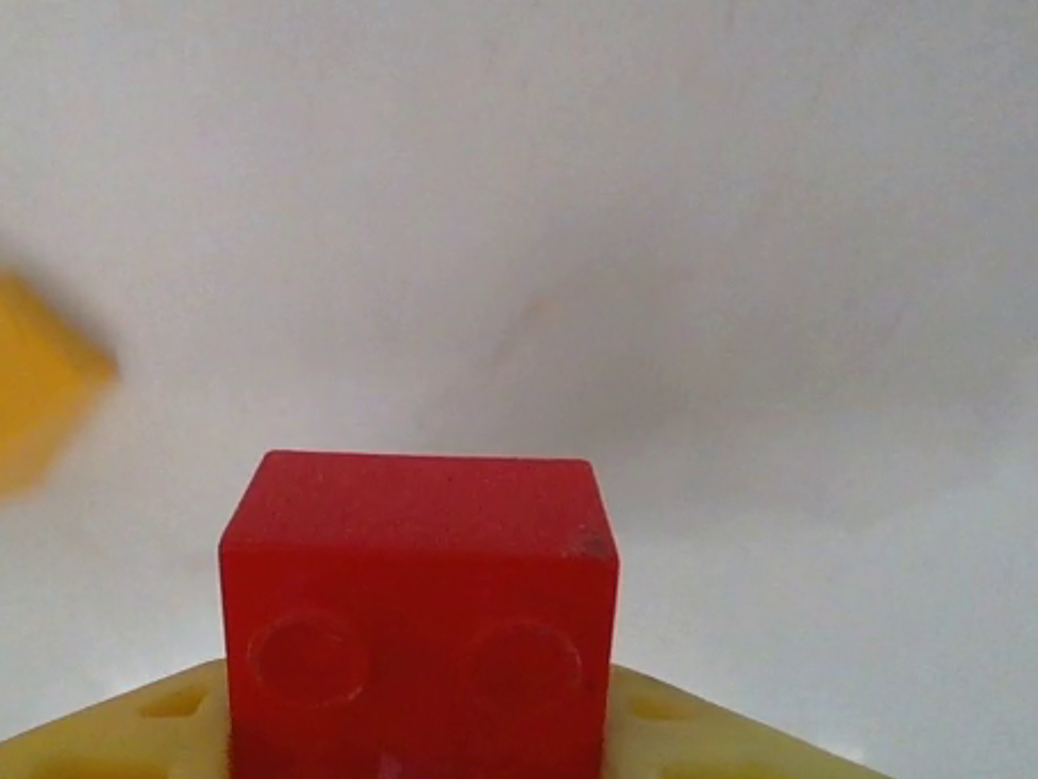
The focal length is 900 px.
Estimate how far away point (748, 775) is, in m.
0.07
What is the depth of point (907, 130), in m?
0.13
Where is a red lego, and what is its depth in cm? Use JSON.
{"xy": [421, 602], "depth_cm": 6.5}
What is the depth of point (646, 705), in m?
0.08
